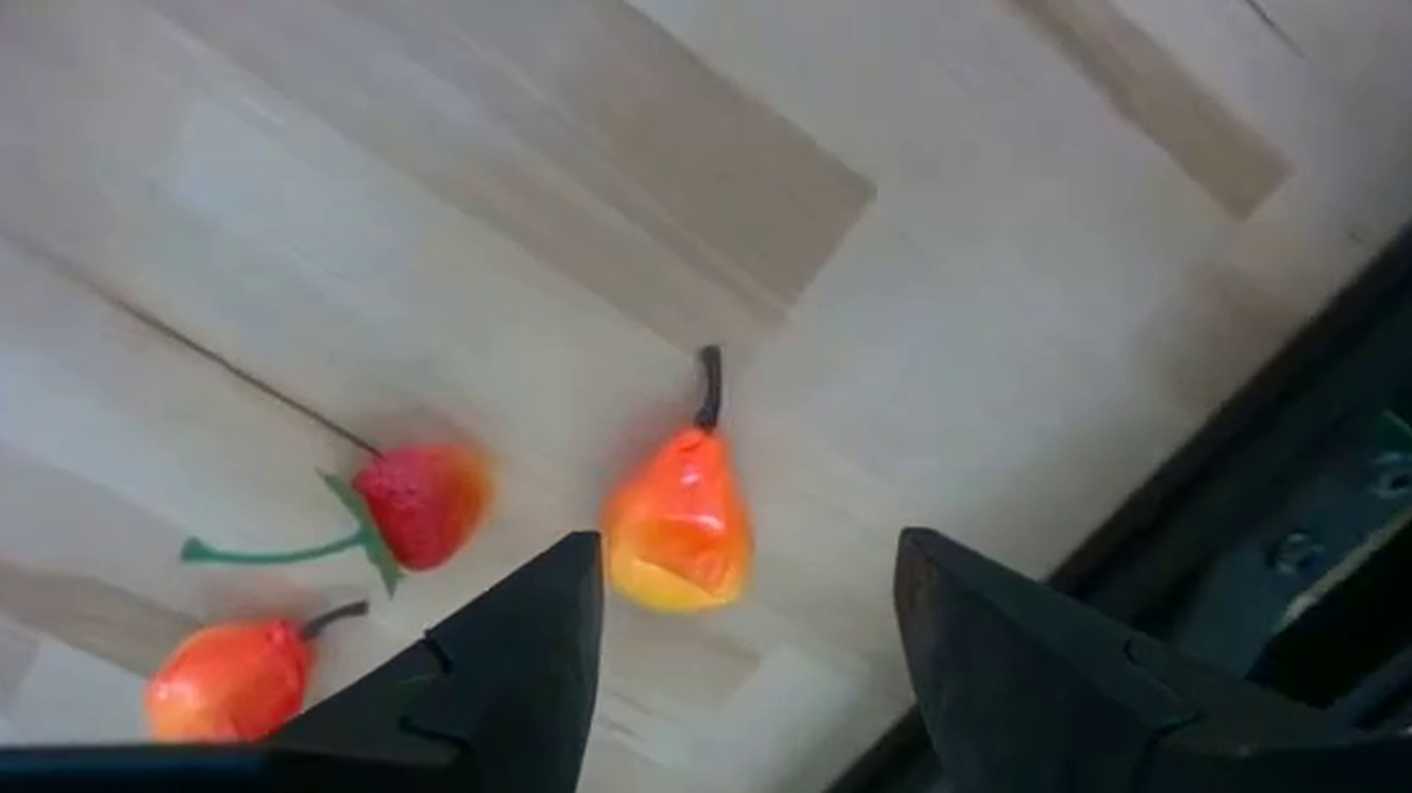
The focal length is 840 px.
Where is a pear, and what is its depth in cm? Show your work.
Pixel: (679, 520)
Edges: (618, 487), (735, 474)
Apparent size = sqrt((735 - 618)**2 + (487 - 474)**2) = 118 px
Physical size ~ 2.1 cm
Distance from the camera = focal length * physical size / apparent size = 840 * 2.1 / 118 = 14.9 cm
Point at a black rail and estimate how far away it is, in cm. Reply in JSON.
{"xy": [1308, 538], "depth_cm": 14.6}
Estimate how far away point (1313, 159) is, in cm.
14.1
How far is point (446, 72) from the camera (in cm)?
13.4
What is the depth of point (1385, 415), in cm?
13.9
